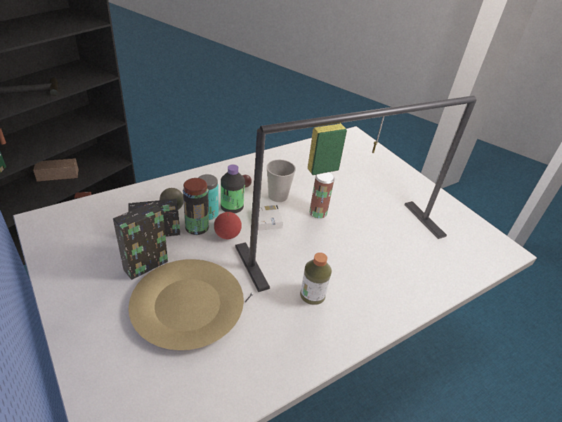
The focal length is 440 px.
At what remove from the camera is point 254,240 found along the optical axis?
1018mm

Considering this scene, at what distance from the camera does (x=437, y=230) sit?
1246mm

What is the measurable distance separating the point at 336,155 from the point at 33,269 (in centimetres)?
74.8

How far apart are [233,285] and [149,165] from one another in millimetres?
1658

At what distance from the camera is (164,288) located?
39.80 inches

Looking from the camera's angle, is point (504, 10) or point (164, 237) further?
point (504, 10)

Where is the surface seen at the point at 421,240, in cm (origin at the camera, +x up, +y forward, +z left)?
(-8.4, 122.4, -39.2)

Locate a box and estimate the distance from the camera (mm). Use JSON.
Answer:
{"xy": [270, 218], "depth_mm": 1201}

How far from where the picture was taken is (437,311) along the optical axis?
1038 millimetres

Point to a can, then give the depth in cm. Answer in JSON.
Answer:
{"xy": [321, 195], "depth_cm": 119.6}

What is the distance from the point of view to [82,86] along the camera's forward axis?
68.82 inches

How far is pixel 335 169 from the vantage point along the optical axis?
0.96 meters

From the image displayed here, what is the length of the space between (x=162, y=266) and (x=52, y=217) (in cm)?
36.3

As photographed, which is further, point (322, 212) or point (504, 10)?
point (504, 10)

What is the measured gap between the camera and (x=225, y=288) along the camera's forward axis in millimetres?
1018

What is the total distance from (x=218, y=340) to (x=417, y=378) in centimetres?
102.6

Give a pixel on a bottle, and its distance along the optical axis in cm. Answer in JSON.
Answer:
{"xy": [232, 190], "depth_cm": 118.5}

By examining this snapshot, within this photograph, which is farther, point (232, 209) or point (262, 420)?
point (232, 209)

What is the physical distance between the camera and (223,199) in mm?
1218

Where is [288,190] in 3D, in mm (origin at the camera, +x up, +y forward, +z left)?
(59, 1280, -22)
